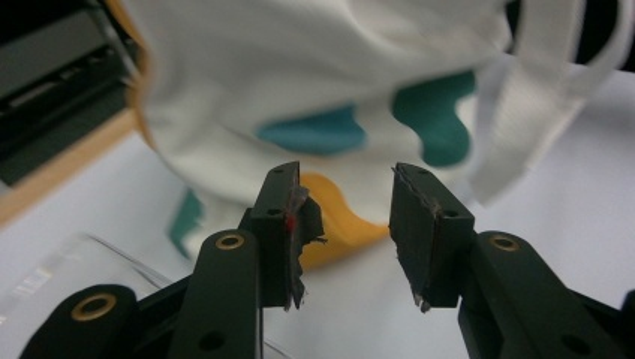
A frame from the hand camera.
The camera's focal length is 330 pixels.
The image puts the point at column 193, row 168 at a depth of 8 inches.
The image puts the point at column 261, row 159 at a depth of 8 inches.
The point at column 168, row 235 is at a depth of 11 inches.
In the depth comparison of the point at column 604, row 94 and the point at column 274, row 290, the closer one is the point at column 274, row 290.
The camera is separated from the point at column 466, row 280 by 3 inches.
